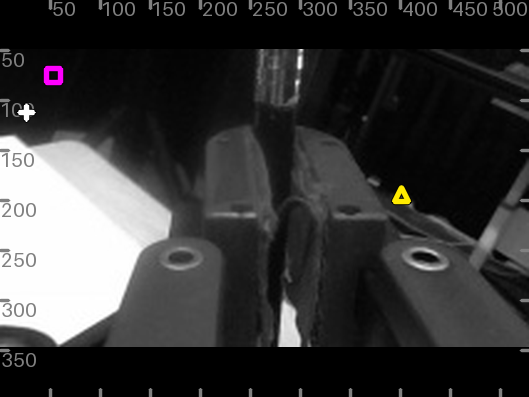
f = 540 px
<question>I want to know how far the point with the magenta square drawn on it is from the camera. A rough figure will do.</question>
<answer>5 ft</answer>
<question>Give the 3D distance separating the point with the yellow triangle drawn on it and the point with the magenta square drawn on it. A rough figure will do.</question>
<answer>5 ft</answer>
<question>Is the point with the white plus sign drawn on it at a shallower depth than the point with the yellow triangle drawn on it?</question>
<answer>Yes</answer>
